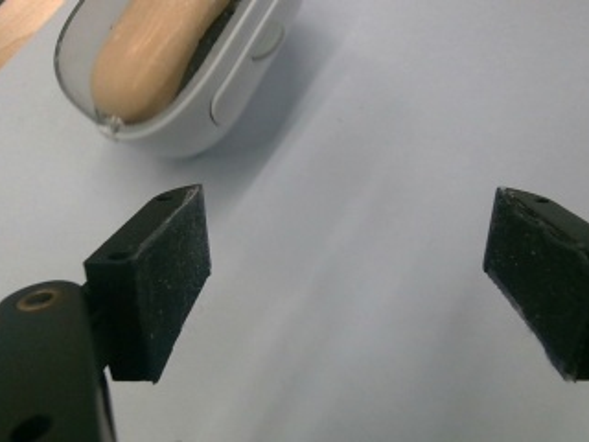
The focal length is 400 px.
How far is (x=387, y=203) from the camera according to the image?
0.672 feet

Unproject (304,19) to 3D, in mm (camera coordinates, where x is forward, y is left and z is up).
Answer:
(238, -6, 120)

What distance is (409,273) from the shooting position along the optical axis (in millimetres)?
196

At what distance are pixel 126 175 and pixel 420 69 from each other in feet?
0.575

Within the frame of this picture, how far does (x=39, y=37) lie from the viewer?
0.259 m

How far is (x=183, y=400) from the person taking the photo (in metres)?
0.197

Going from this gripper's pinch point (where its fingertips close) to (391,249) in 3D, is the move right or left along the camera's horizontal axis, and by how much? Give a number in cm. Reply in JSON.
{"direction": "right", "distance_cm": 3.7}

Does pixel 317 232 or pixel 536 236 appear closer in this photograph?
pixel 536 236

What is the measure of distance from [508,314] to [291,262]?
0.109m

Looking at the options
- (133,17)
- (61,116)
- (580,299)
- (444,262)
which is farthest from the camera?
(61,116)

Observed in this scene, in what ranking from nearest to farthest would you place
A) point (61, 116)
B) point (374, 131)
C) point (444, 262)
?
point (444, 262) < point (374, 131) < point (61, 116)

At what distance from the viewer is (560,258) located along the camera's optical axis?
76 millimetres

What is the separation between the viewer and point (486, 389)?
17.9cm

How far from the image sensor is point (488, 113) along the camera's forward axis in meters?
0.209

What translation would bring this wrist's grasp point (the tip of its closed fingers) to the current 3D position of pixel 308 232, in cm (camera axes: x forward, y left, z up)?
(10.0, 0.5, -1.1)

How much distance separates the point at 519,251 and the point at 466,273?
0.354ft

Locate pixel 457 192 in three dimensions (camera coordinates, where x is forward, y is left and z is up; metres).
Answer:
(0.201, -0.084, 0.015)

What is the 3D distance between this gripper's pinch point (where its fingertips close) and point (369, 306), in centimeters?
10.2

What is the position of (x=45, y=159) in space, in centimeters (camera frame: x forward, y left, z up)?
(23.8, 14.2, 3.5)

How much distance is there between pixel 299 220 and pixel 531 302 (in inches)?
5.28

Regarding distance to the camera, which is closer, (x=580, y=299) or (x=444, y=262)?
(x=580, y=299)

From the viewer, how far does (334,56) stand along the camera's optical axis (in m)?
0.230

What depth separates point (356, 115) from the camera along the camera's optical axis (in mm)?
219

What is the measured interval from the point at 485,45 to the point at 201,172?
0.175 meters

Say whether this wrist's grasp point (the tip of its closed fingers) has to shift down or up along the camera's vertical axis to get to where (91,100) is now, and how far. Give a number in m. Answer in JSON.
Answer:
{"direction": "up", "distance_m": 0.046}

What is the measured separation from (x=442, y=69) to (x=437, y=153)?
2.02 inches

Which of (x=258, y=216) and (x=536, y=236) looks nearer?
(x=536, y=236)
